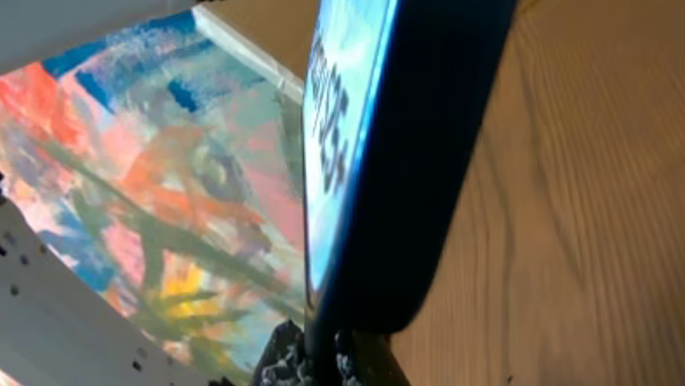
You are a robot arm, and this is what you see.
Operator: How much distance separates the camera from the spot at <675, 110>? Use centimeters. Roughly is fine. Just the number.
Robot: 42
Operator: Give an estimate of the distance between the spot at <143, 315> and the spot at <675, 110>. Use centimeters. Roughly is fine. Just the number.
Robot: 120
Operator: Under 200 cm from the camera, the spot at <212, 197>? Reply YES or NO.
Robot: YES
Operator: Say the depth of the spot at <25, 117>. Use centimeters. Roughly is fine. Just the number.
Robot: 99
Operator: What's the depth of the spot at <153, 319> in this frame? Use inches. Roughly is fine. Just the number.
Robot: 52
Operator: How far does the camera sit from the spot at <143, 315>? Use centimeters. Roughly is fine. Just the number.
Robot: 133
